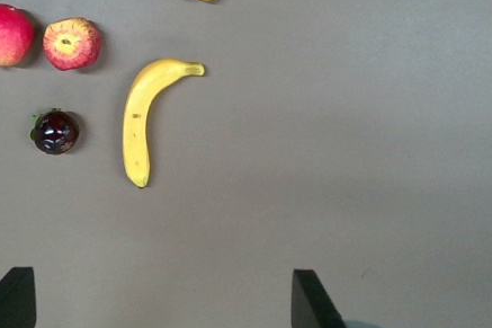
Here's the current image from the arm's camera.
Prompt: A point one quarter of the way from the curved yellow banana toward the apple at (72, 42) lies on which side of the curved yellow banana, right or left?
Response: left

Prompt: Is this statement true or false: the curved yellow banana is not to the left of the apple?
Response: true

